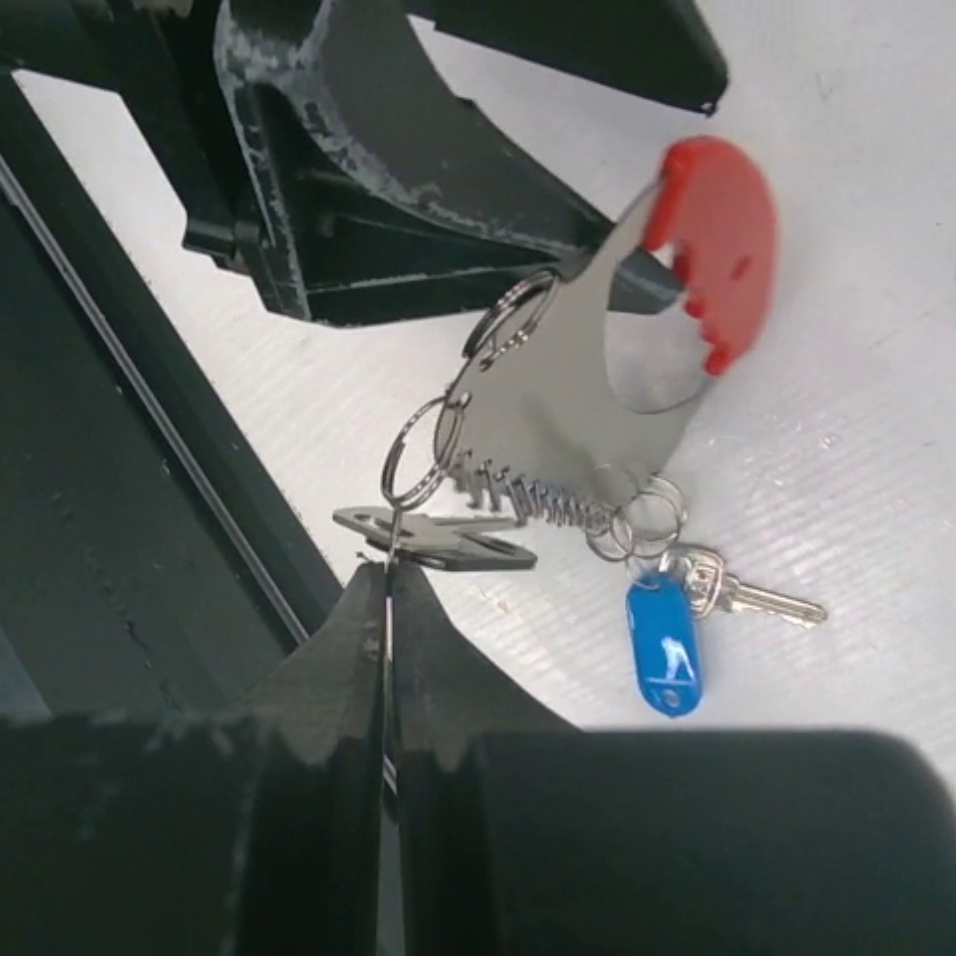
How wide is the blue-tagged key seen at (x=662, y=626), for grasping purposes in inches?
0.8
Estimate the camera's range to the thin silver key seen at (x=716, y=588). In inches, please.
10.1
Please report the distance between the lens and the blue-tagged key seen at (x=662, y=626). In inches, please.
10.0
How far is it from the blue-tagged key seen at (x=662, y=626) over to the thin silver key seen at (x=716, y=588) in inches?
0.9
